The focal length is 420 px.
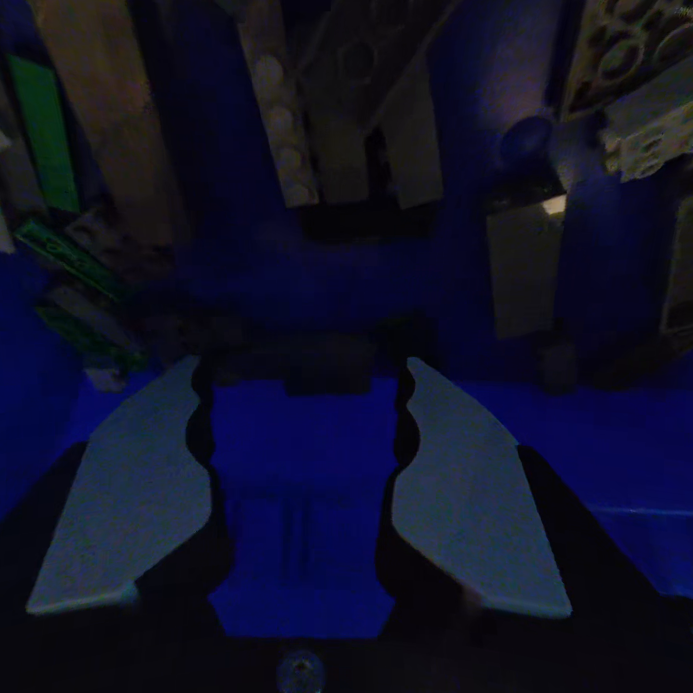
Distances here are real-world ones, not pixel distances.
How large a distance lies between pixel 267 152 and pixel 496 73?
47 mm

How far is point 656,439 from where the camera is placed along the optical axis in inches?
6.45

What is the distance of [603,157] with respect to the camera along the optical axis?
0.098 metres

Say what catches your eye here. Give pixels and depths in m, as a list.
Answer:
- studded grey strip (280, 107): 0.083 m
- green tile (44, 134): 0.086 m

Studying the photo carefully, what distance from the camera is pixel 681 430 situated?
167mm

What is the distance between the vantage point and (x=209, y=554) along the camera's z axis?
66 millimetres

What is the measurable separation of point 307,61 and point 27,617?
9.7cm

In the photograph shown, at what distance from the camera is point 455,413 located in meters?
0.102

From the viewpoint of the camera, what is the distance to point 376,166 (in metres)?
0.096

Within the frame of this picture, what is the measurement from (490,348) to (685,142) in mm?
76

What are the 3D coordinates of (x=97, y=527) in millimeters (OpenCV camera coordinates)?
(-43, 31, 64)

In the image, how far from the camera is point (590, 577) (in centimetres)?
6.5

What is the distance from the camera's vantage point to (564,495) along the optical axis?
0.080 m

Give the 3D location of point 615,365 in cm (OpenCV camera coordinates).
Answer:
(9.2, 0.9, 15.4)
